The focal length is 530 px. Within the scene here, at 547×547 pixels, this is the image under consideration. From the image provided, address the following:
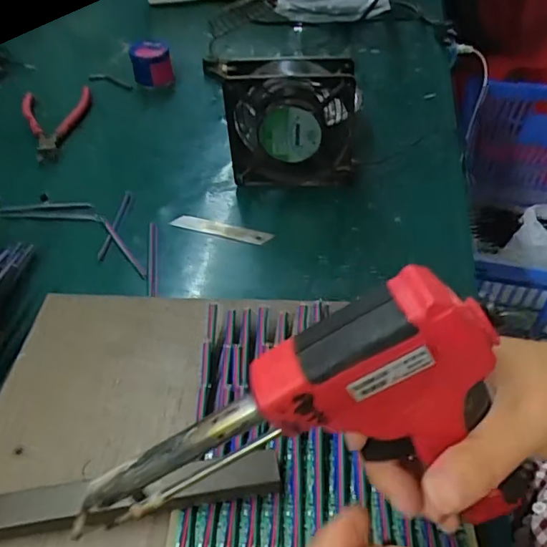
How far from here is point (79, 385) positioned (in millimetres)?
366

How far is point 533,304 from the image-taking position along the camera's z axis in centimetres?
90.9

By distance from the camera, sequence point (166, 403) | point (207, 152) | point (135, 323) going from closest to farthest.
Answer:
point (166, 403)
point (135, 323)
point (207, 152)

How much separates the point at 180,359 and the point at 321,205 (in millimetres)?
233

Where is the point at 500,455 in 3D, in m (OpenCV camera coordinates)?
(0.092, 0.074, 0.215)

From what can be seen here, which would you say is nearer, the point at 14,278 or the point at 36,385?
the point at 36,385

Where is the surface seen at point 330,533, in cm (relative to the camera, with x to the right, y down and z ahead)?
(2.2, 10.1, 20.7)

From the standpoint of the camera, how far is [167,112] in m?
0.663

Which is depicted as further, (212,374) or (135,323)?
(135,323)

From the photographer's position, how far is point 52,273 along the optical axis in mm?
497

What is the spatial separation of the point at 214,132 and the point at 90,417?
0.377 metres

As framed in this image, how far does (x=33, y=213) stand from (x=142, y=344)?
0.232 meters

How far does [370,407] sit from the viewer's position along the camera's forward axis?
0.207m

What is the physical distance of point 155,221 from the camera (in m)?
0.525

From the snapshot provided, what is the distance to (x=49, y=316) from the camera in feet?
1.334

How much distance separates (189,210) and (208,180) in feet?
0.163

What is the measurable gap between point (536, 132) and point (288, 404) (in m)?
1.380

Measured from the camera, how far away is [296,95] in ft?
1.604

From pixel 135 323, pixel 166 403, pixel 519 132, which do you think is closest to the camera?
pixel 166 403

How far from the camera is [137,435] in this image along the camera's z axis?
334mm

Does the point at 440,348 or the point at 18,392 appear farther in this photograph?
the point at 18,392

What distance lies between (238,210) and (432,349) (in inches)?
14.39

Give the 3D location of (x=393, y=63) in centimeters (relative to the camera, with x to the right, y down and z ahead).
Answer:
(16.0, -28.0, 70.8)
